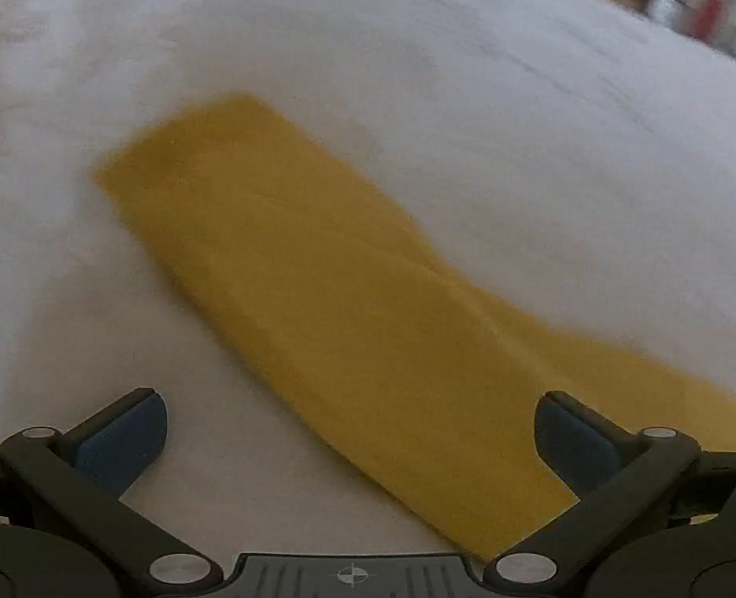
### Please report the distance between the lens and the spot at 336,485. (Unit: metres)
Maybe 0.126 m.

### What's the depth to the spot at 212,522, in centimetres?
That's 11.1 cm.

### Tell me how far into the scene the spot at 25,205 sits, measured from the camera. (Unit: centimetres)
13.6 cm, roughly.

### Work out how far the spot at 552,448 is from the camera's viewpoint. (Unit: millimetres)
Roughly 125 mm from the viewpoint.

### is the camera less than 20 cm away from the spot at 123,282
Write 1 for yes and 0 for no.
1

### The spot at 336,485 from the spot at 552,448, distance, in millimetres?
About 49 mm.

